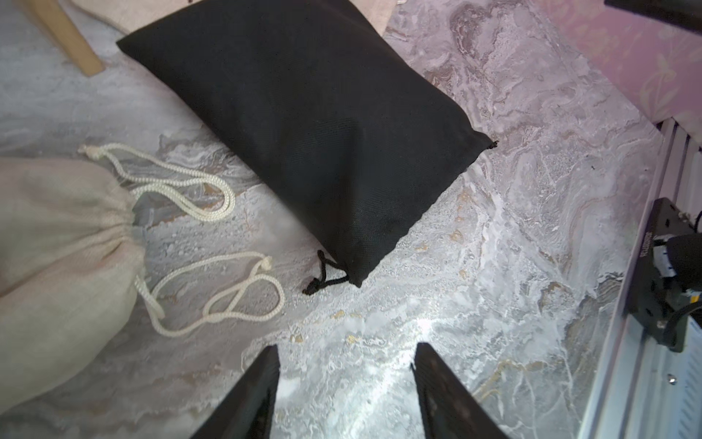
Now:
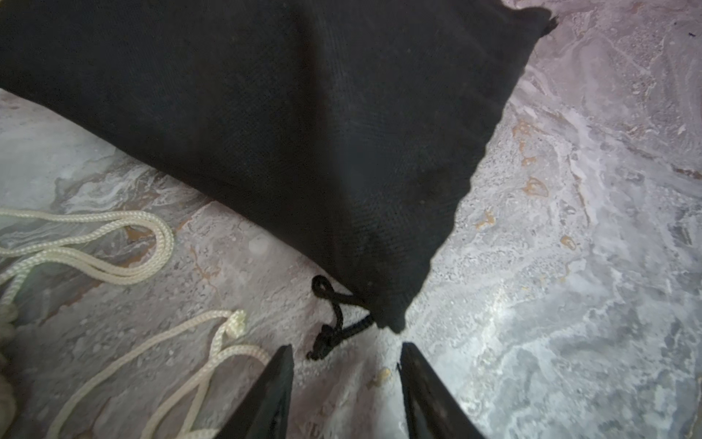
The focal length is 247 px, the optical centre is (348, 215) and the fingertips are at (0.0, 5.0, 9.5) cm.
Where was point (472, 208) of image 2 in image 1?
[416, 237]
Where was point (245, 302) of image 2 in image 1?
[271, 252]
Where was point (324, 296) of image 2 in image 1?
[325, 261]
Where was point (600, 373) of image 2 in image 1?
[451, 345]
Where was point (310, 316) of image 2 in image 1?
[307, 271]
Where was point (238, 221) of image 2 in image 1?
[276, 201]
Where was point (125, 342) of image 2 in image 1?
[198, 254]
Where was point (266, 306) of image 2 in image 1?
[283, 257]
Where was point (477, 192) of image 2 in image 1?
[422, 229]
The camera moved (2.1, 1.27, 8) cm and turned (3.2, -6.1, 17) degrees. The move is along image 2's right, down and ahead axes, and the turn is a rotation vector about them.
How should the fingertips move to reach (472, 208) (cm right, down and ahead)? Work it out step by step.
Match in image 1: (416, 237)
Lens distortion: small
Corrected for the turn = (416, 237) rotated by (-3.2, 6.1, -17) degrees = (451, 226)
Parallax in x = 451 − 472 = -21 px
Pixels from centre = 451 − 348 = 103 px
Depth = (focal length × move right − pixels from centre × move ahead) / parallax = (247 × 2.1 − 103 × 8) / (-21) = (518.7 − 824) / (-21) = -305.3 / (-21) = 14.5 cm
Right of the camera = (x − centre x) × depth / focal length = (472 − 348) × 14.5 / 247 = 7.3 cm
Down from the camera = (y − centre y) × depth / focal length = (208 − 215) × 14.5 / 247 = -0.4 cm
From the fingertips = (right, down, depth) − fingertips = (7.3, -0.4, 14.5) − (0.0, 5.0, 9.5) = (7.3, -5.4, 5.0) cm
Would closing now pinch that exact spot? no
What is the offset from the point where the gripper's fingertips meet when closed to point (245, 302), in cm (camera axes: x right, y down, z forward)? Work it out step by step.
Match in image 1: (271, 252)
Lens distortion: small
Corrected for the turn = (271, 252) rotated by (-3.2, 6.1, -17) degrees = (314, 282)
Parallax in x = 314 − 245 = 69 px
Pixels from centre = 314 − 348 = -34 px
Depth = (focal length × move right − pixels from centre × move ahead) / parallax = (247 × 2.1 − (-34) × 8) / 69 = (518.7 − (-272)) / 69 = 790.7 / 69 = 11.5 cm
Right of the camera ≈ -4.8 cm
Down from the camera ≈ 3.8 cm
From the fingertips = (right, down, depth) − fingertips = (-4.8, 3.8, 11.5) − (0.0, 5.0, 9.5) = (-4.8, -1.2, 2.0) cm
Would closing now pinch that exact spot? no
